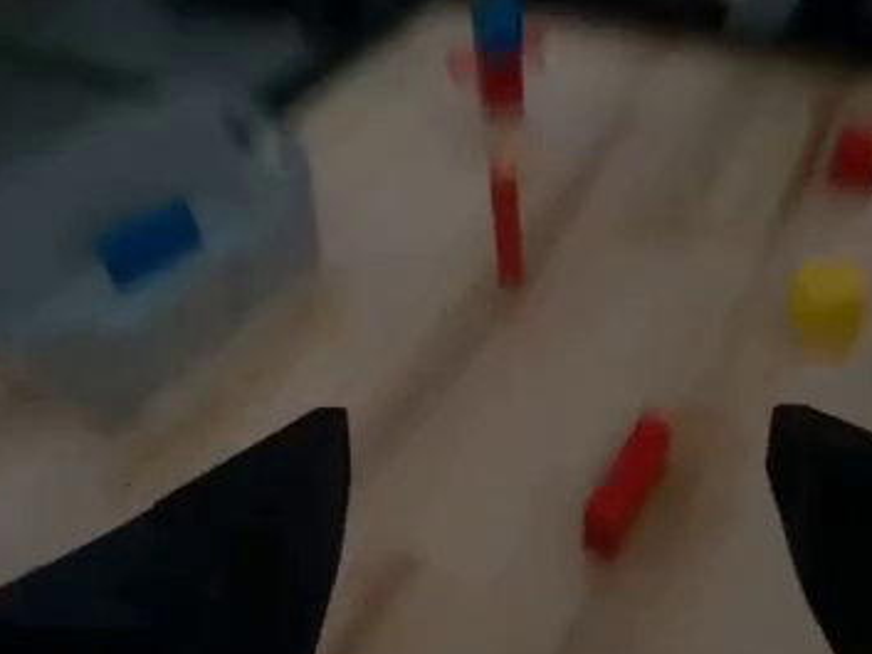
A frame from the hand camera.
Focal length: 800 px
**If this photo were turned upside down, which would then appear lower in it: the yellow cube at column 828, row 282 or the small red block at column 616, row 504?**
the yellow cube

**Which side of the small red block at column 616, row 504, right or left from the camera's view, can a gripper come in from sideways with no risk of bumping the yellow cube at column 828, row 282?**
left

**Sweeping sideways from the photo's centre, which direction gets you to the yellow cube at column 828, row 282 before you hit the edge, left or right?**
right

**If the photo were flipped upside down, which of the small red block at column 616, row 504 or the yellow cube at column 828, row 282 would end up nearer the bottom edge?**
the yellow cube

